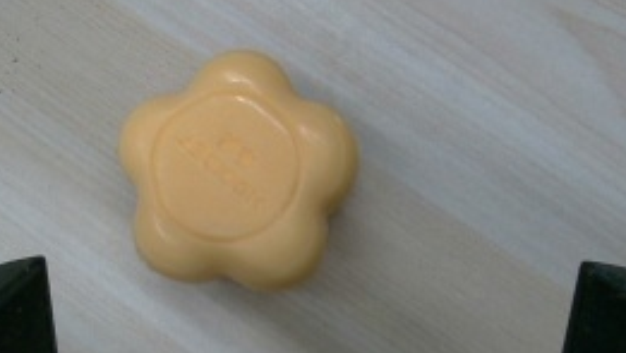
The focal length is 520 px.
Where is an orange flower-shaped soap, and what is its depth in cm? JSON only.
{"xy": [238, 152], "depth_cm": 13.2}
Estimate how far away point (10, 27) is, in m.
0.182
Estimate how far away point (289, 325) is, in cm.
16.3
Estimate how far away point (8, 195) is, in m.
0.178
